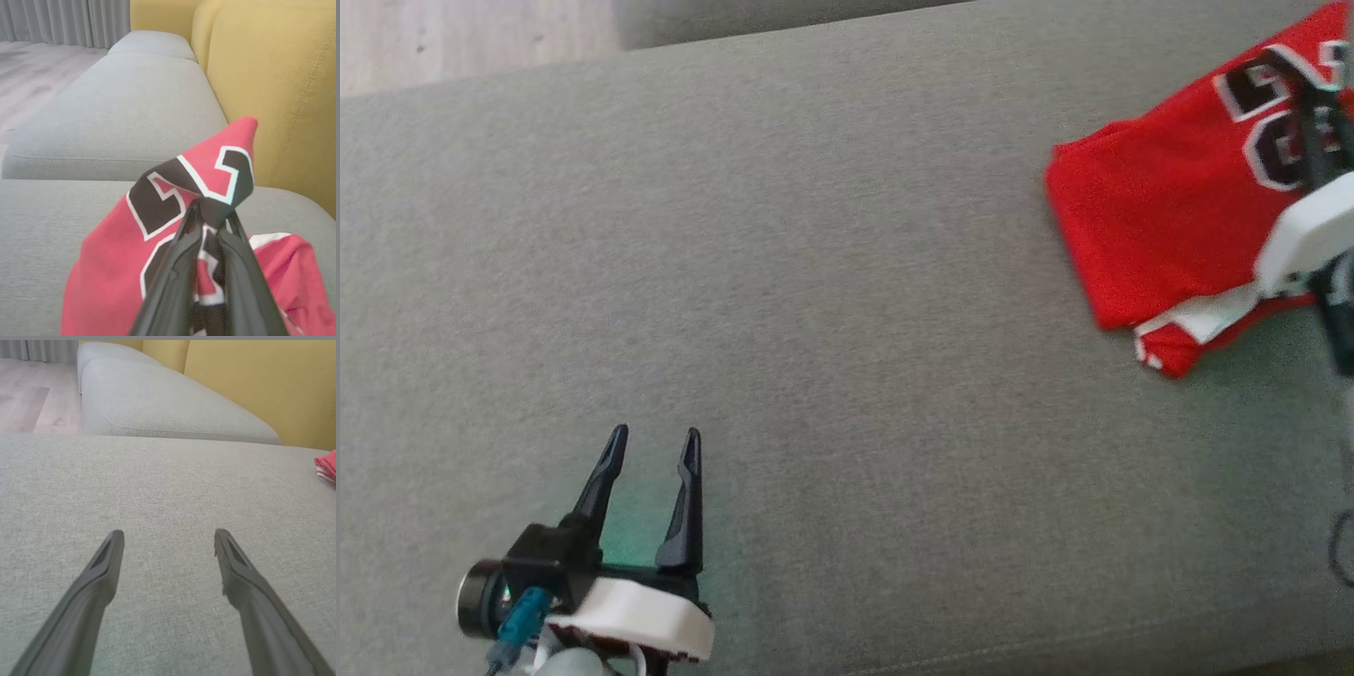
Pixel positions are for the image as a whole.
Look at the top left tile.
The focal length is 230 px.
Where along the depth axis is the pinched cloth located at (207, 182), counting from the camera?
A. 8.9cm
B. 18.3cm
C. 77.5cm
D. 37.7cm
A. 8.9cm
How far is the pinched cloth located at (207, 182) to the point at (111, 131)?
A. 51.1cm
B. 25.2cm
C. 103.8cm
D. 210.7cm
A. 51.1cm
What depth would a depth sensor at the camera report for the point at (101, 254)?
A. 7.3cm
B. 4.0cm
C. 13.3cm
C. 13.3cm
